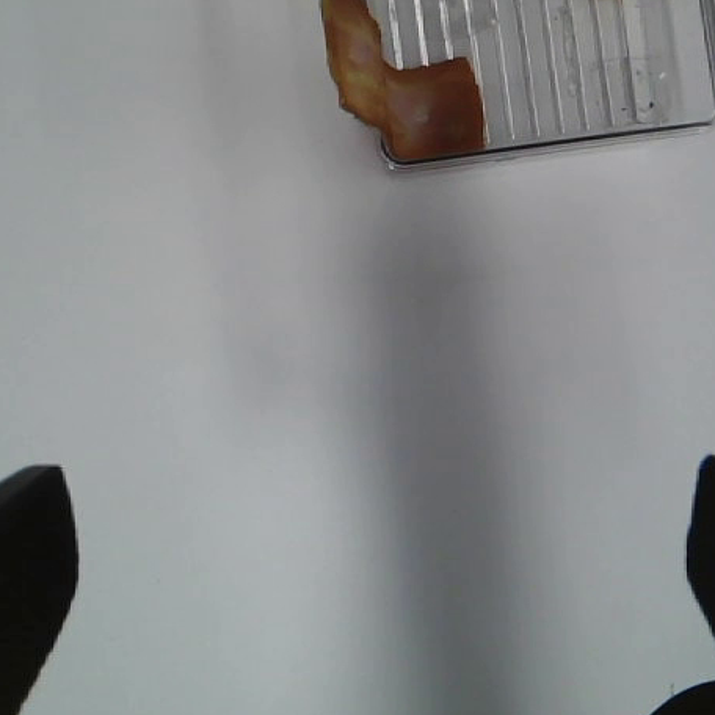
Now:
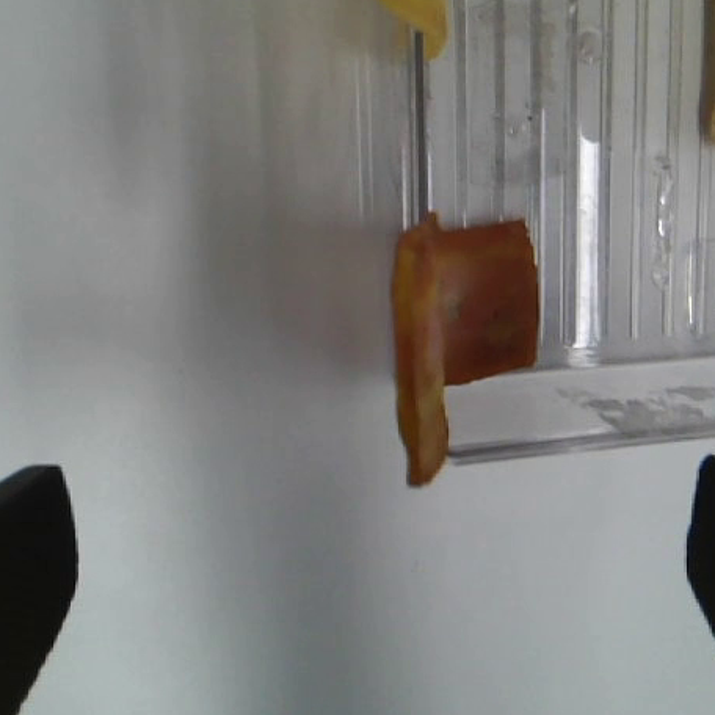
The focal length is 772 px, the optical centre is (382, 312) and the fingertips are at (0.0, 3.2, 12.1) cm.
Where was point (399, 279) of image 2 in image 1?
[323, 3]
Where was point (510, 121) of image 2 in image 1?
out of view
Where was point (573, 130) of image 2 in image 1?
out of view
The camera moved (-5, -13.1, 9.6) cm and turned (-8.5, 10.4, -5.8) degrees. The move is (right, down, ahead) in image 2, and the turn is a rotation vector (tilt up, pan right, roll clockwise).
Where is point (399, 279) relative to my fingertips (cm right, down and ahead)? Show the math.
Match in image 1: (323, 3)
Lens distortion: small
With the camera's turn undone = (323, 3) rotated by (8.5, -10.4, 5.8) degrees = (210, -163)
Disparity in y = -163 - 279 = -442 px
Pixels from centre = -163 - 312 = -475 px
Depth = (focal length · move down - pixels from centre · move ahead) / disparity = (772 · (-13.1) - (-475) · 9.6) / (-442) = (-10113.2 - (-4560)) / (-442) = -5553.2 / (-442) = 12.6 cm
Right of the camera = (x - centre x) · depth / focal length = (399 - 382) · 12.6 / 772 = 0.3 cm
Down from the camera = (y - centre y) · depth / focal length = (279 - 312) · 12.6 / 772 = -0.5 cm
From the fingertips = (right, down, depth) - fingertips = (0.3, -0.5, 12.6) - (0.0, 3.2, 12.1) = (0.3, -3.7, 0.5) cm
Would the fingertips close on that exact spot? no
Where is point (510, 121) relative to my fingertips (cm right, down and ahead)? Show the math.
Match in image 1: out of view, so can't triangulate
Depth by eye ≈ 21.9 cm
Right of the camera = (x - centre x) · depth / focal length = (510 - 382) · 21.9 / 772 = 3.6 cm
Down from the camera = (y - centre y) · depth / focal length = (121 - 312) · 21.9 / 772 = -5.4 cm
From the fingertips = (right, down, depth) - fingertips = (3.6, -5.4, 21.9) - (0.0, 3.2, 12.1) = (3.6, -8.6, 9.8) cm
Would the fingertips close on that exact spot? no
